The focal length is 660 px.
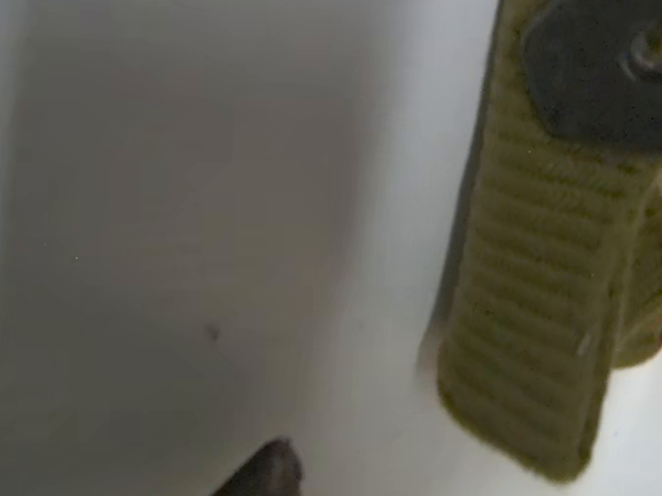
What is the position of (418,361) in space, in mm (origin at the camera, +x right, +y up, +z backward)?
(16, -19, -125)

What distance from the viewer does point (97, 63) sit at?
2.98 inches

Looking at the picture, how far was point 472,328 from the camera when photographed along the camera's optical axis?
10.4 centimetres

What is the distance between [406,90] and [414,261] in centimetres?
2.9

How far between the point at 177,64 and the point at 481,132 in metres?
0.046

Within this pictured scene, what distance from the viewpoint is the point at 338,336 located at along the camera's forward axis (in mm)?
112

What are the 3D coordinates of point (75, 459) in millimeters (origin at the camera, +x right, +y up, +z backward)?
(-28, -23, -102)

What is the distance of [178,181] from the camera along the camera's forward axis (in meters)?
0.086

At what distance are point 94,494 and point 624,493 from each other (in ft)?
0.556

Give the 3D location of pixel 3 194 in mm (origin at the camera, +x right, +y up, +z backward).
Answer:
(-30, 6, -80)

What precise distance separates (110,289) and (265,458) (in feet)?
0.089

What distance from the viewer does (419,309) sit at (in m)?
0.118

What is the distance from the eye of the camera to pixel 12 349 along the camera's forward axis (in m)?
0.090

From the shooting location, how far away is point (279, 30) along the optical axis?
3.16 inches

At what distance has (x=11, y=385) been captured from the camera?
93 millimetres

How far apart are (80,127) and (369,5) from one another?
0.033m

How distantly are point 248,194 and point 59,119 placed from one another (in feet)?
0.072

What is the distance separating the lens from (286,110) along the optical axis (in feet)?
0.283
